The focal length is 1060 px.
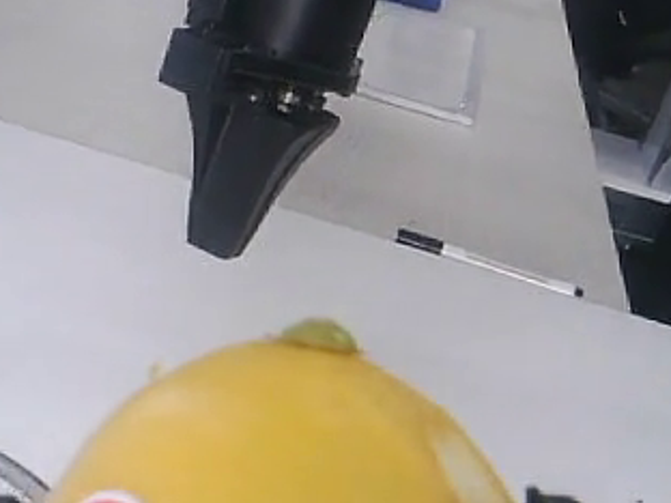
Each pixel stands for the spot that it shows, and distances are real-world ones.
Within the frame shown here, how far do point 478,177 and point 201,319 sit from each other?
41.4 centimetres

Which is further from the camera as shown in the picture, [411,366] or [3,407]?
[411,366]

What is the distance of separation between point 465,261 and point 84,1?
0.60m

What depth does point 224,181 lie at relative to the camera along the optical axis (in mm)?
409

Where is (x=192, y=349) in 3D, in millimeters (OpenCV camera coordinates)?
(-79, 54, 579)

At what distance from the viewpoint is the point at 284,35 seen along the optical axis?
1.303 feet

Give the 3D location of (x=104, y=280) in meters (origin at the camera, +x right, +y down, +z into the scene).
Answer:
(-0.138, 0.017, 0.624)

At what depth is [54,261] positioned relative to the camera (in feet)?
2.07

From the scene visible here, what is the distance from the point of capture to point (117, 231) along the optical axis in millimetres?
686

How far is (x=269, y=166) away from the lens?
406mm

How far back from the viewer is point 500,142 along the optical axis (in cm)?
105.4

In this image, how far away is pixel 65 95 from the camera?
0.90 meters

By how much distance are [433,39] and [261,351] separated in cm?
126.3

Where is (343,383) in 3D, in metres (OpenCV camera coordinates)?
(0.001, 0.013, 0.104)

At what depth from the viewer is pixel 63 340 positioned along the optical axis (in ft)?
1.83

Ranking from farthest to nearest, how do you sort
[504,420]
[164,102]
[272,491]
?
1. [164,102]
2. [504,420]
3. [272,491]

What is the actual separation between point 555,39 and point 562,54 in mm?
78

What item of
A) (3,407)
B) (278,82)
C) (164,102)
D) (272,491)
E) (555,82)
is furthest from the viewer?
(555,82)

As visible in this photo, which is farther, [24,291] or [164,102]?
[164,102]

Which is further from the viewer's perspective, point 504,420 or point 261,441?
point 504,420

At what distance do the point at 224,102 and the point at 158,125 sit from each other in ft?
1.64

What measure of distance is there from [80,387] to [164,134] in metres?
0.38

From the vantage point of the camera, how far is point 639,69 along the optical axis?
9.413 feet
